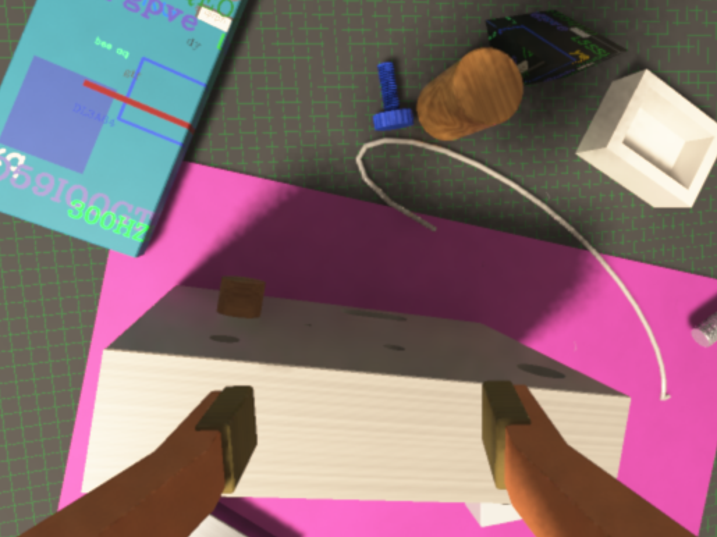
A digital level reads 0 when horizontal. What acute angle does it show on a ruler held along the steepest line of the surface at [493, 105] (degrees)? 0
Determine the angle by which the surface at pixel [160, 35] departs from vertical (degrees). 90
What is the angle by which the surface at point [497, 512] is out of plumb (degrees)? 89
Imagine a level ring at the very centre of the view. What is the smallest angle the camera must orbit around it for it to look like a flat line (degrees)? 78
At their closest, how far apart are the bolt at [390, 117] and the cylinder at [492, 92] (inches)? 0.3
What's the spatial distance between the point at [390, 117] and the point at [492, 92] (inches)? 2.4
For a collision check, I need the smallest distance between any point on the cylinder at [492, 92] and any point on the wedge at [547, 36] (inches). 0.8
